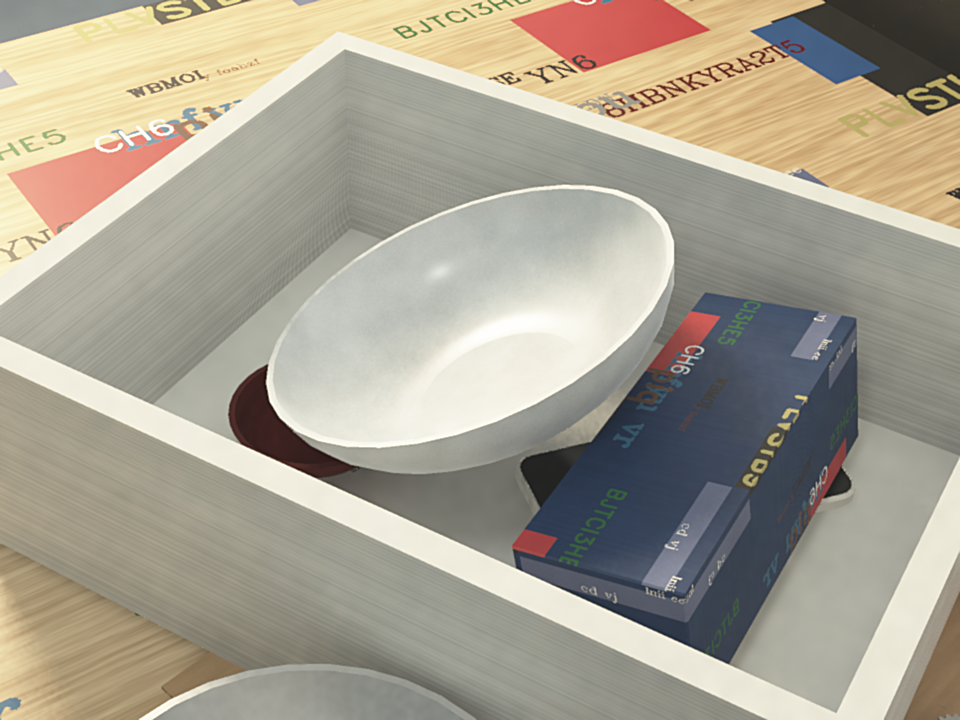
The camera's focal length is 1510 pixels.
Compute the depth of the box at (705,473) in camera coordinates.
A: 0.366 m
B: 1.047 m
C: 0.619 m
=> C
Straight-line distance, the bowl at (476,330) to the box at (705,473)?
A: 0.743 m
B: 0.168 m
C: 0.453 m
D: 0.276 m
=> B
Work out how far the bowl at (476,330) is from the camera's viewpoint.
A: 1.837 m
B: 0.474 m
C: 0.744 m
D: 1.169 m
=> C
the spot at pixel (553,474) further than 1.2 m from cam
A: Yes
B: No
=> B
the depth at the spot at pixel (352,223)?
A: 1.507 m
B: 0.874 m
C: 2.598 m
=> B
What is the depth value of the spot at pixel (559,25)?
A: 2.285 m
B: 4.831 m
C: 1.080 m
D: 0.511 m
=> C
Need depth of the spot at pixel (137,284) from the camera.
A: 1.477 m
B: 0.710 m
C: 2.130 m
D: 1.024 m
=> B
